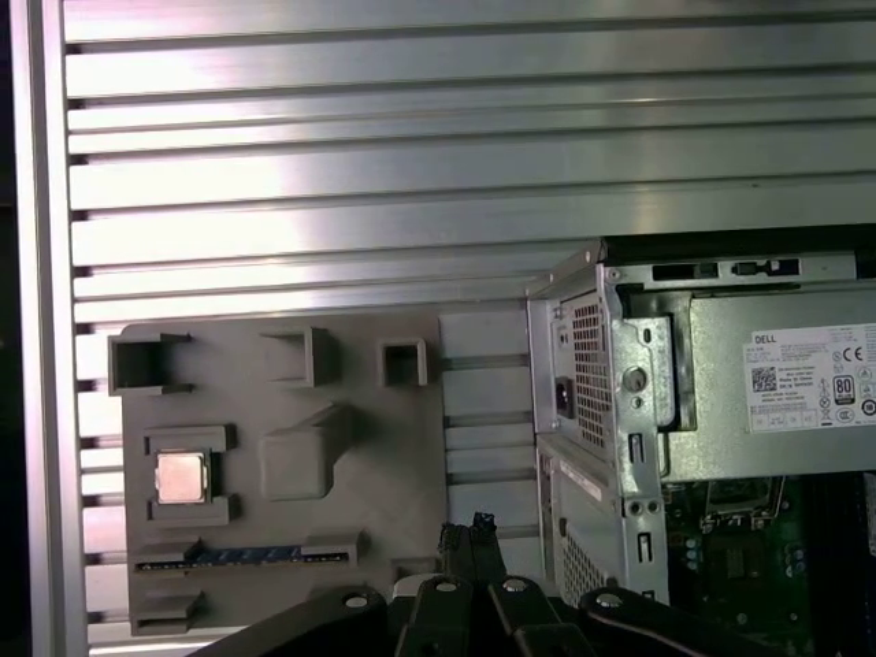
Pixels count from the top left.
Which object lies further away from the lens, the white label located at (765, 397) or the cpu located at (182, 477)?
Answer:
the cpu
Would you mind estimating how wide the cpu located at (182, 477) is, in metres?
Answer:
0.03 m
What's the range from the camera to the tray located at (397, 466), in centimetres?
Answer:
37 cm
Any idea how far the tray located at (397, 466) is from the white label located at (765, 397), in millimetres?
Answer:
231 mm
